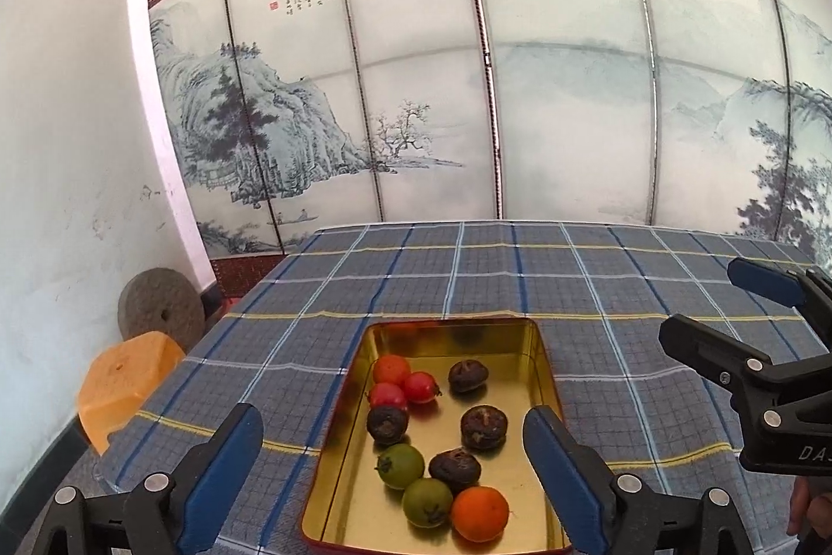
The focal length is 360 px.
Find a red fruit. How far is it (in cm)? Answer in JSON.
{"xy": [384, 393], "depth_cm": 31.4}
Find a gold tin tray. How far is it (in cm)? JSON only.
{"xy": [355, 525], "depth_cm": 23.5}
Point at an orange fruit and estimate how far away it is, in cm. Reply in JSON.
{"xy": [478, 514], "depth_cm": 19.9}
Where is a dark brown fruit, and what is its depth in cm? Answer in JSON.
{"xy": [482, 424], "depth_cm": 27.3}
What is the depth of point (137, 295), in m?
1.301
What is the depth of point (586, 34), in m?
0.649
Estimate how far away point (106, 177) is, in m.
1.139
